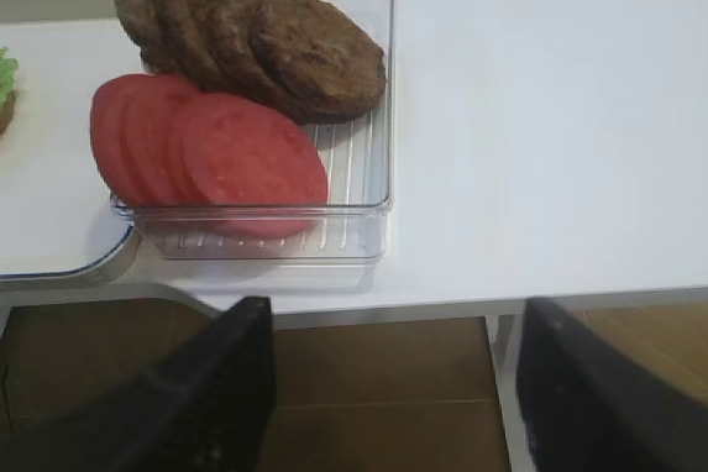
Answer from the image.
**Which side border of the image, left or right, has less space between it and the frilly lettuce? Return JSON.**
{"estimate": "left"}

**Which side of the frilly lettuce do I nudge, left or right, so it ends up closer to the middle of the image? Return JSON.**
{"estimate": "left"}

